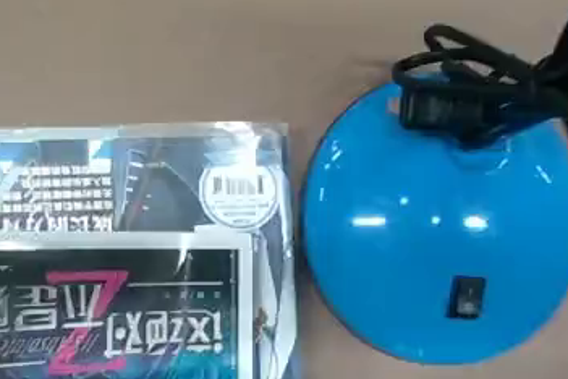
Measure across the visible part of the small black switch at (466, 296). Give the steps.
Physical span: about 1.8 cm
Edge pixels: (463, 317), (469, 277)
Span in the image = sqrt((469 - 463)^2 + (317 - 277)^2) = 40 px
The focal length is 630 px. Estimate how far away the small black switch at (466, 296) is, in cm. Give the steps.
Depth = focal length * physical span / span in the image = 630 * 1.8 / 40 = 28.4 cm
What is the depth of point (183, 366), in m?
0.27
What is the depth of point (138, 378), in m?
0.26
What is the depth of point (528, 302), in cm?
30.0
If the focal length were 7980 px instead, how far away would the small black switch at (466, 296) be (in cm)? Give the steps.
Depth = focal length * physical span / span in the image = 7980 * 1.8 / 40 = 359.1 cm
